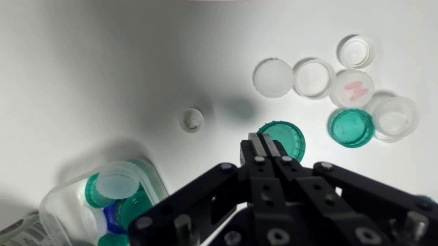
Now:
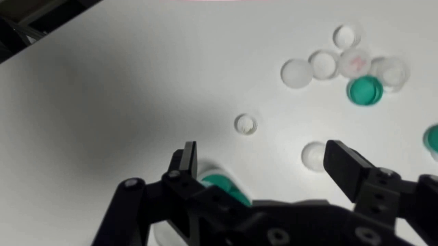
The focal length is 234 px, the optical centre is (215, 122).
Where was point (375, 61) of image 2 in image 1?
[379, 95]
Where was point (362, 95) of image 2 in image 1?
[345, 131]
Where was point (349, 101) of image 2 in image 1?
[326, 133]
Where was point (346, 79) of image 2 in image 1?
[333, 105]
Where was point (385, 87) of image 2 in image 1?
[378, 132]
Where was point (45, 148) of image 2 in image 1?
out of view
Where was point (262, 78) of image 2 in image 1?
[230, 70]
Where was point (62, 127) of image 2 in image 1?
out of view
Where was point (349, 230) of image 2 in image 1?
on the gripper
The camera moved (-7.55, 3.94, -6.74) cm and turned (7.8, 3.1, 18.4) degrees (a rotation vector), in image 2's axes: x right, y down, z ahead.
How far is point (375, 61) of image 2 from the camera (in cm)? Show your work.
Match in image 1: (379, 95)
Lens distortion: small
Corrected for the turn = (379, 95) rotated by (-7.8, -3.1, -18.4) degrees = (347, 81)
Shift in x = 347 − 375 = -28 px
Pixels from centre = 347 − 215 = 132 px
Depth = (focal length × move right − pixels from centre × move ahead) ÷ shift = (234 × (-7.55) − 132 × (-6.74)) ÷ (-28) = (-1766.7 − (-889.68)) ÷ (-28) = -877.02 ÷ (-28) = 31.3 cm
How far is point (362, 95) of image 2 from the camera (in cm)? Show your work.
Match in image 1: (345, 131)
Lens distortion: small
Corrected for the turn = (345, 131) rotated by (-7.8, -3.1, -18.4) degrees = (331, 123)
Shift in x = 331 − 362 = -31 px
Pixels from centre = 331 − 215 = 116 px
Depth = (focal length × move right − pixels from centre × move ahead) ÷ shift = (234 × (-7.55) − 116 × (-6.74)) ÷ (-31) = (-1766.7 − (-781.84)) ÷ (-31) = -984.86 ÷ (-31) = 31.8 cm
